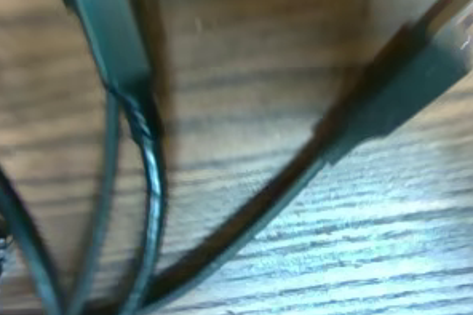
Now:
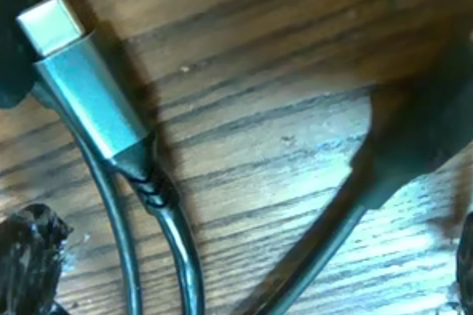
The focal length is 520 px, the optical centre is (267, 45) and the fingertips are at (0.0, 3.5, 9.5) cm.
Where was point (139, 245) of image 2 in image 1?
[119, 175]
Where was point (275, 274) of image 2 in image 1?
[224, 227]
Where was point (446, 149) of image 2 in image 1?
[396, 116]
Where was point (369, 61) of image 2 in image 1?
[342, 46]
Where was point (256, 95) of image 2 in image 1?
[249, 58]
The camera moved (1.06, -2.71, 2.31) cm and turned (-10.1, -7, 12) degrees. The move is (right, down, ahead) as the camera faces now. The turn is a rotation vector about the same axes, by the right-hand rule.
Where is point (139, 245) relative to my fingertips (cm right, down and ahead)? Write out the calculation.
Match in image 1: (119, 175)
Lens distortion: small
Corrected for the turn = (119, 175) rotated by (10.1, 7, -12) degrees = (208, 99)
Disparity in y = 99 - 245 = -146 px
Pixels from centre = 99 - 45 = 54 px
Depth = (focal length × move down - pixels from centre × move ahead) / disparity = (520 × (-2.71) - 54 × 2.31) / (-146) = (-1409.2 - 124.74) / (-146) = -1533.94 / (-146) = 10.5 cm
Right of the camera = (x - centre x) × depth / focal length = (139 - 267) × 10.5 / 520 = -2.6 cm
Down from the camera = (y - centre y) × depth / focal length = (245 - 45) × 10.5 / 520 = 4.0 cm
Offset = (right, down, depth) - fingertips = (-2.6, 4.0, 10.5) - (0.0, 3.5, 9.5) = (-2.6, 0.5, 1.0) cm
Would the fingertips close on that exact spot? maybe
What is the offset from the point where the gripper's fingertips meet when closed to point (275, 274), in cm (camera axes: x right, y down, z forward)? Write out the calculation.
Match in image 1: (224, 227)
Lens distortion: small
Corrected for the turn = (224, 227) rotated by (10.1, 7, -12) degrees = (316, 128)
Disparity in y = 128 - 274 = -146 px
Pixels from centre = 128 - 45 = 83 px
Depth = (focal length × move down - pixels from centre × move ahead) / disparity = (520 × (-2.71) - 83 × 2.31) / (-146) = (-1409.2 - 191.73) / (-146) = -1600.93 / (-146) = 11.0 cm
Right of the camera = (x - centre x) × depth / focal length = (275 - 267) × 11.0 / 520 = 0.2 cm
Down from the camera = (y - centre y) × depth / focal length = (274 - 45) × 11.0 / 520 = 4.8 cm
Offset = (right, down, depth) - fingertips = (0.2, 4.8, 11.0) - (0.0, 3.5, 9.5) = (0.2, 1.3, 1.5) cm
Would the fingertips close on that exact spot? no
